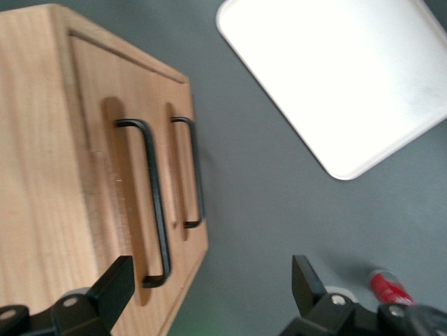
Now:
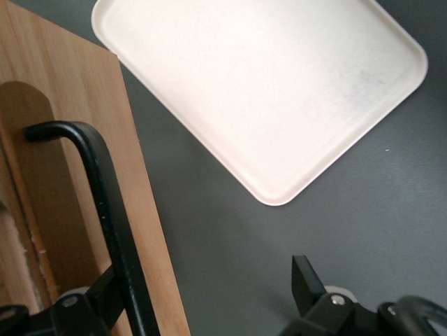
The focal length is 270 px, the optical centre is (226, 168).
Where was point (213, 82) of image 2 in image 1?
[308, 80]
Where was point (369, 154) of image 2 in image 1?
[419, 148]
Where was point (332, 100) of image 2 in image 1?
[398, 105]
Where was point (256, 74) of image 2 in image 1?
[343, 78]
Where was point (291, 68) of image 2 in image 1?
[371, 77]
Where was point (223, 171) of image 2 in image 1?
[304, 149]
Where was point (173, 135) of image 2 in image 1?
[268, 117]
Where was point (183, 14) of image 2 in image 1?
[293, 24]
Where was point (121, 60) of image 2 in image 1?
[235, 52]
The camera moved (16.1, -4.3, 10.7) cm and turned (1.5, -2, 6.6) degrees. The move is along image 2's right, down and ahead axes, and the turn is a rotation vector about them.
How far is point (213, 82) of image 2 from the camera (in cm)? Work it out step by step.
In image 1: (308, 80)
Lens distortion: small
Corrected for the turn = (308, 80) rotated by (-1.5, 2, -6.6) degrees = (307, 77)
Parallax in x = 307 - 213 = 94 px
Pixels from centre = 307 - 226 = 81 px
Depth = (focal length * move right - pixels from centre * move ahead) / parallax = (270 * 16.1 - 81 * 10.7) / 94 = (4347 - 866.7) / 94 = 3480.3 / 94 = 37.0 cm
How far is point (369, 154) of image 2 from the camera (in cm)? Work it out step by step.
In image 1: (419, 148)
Lens distortion: small
Corrected for the turn = (419, 148) rotated by (-1.5, 2, -6.6) degrees = (430, 132)
Parallax in x = 430 - 369 = 61 px
Pixels from centre = 430 - 226 = 204 px
Depth = (focal length * move right - pixels from centre * move ahead) / parallax = (270 * 16.1 - 204 * 10.7) / 61 = (4347 - 2182.8) / 61 = 2164.2 / 61 = 35.5 cm
